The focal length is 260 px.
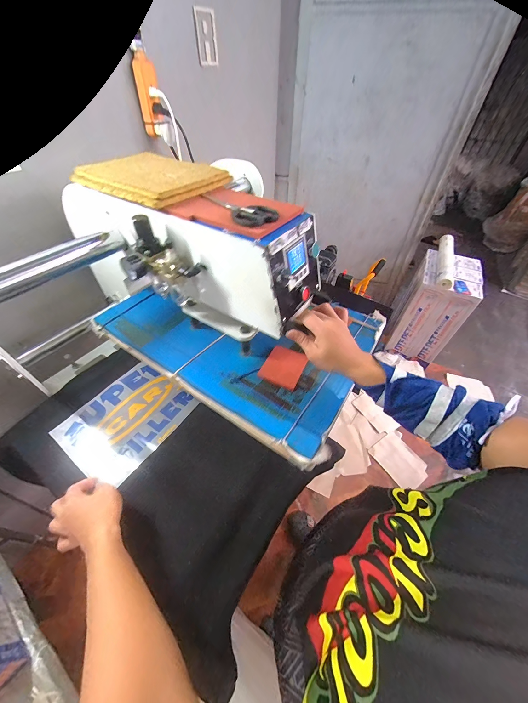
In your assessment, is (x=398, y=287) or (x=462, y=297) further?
(x=398, y=287)

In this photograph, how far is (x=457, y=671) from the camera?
0.467 feet

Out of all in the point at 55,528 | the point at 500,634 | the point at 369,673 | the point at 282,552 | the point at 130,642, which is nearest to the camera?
the point at 500,634

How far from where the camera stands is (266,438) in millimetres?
446

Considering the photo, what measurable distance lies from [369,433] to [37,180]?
5.840 ft

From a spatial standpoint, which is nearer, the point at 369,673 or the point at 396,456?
the point at 369,673

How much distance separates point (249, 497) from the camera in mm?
562

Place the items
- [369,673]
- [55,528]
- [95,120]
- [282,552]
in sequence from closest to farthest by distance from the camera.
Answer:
[369,673] → [55,528] → [95,120] → [282,552]

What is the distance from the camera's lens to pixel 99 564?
1.064ft

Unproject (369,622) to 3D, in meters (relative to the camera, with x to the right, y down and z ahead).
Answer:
(0.080, 0.207, 0.196)

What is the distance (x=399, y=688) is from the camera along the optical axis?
0.502 ft

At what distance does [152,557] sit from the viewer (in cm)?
41.5

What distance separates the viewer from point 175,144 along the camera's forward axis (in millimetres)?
836

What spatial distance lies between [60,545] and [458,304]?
6.194 ft

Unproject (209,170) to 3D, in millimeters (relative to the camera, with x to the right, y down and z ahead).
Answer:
(-111, -368, 520)

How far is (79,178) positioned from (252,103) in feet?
3.60

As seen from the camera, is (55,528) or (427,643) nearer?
(427,643)

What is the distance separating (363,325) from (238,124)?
118.6 cm

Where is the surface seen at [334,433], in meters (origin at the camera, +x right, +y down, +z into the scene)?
(0.420, 0.486, 1.528)

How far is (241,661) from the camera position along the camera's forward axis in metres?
0.67

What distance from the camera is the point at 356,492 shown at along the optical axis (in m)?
1.35

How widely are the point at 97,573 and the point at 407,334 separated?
196.8cm

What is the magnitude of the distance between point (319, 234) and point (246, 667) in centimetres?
198.6
